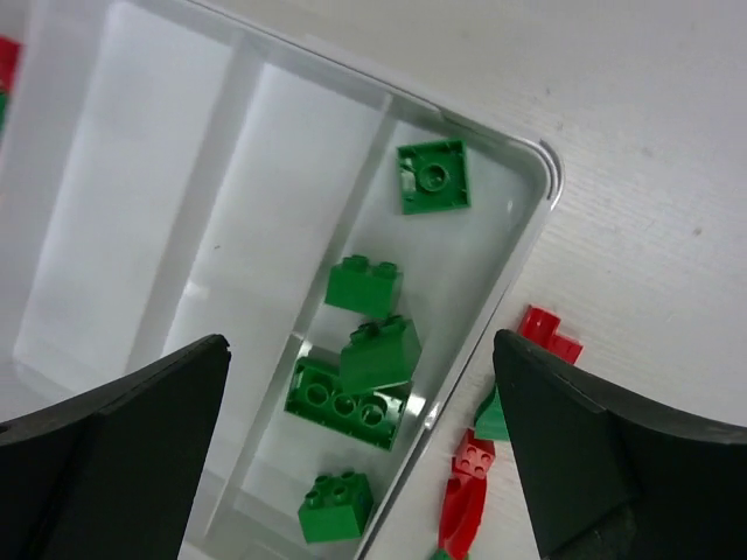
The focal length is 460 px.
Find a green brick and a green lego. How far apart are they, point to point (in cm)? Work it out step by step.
Green brick: pixel (364, 288), depth: about 21.8 cm
Green lego: pixel (434, 183), depth: about 21.7 cm
Offset in the image plane: about 5.9 cm
Depth offset = 21.8 - 21.7 = 0.1 cm
Straight-line distance = sqrt(offset in the image plane^2 + depth offset^2) = sqrt(5.9^2 + 0.1^2) = 5.9 cm
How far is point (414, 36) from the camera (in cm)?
23.7
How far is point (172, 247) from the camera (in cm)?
25.5
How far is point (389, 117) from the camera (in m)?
0.23
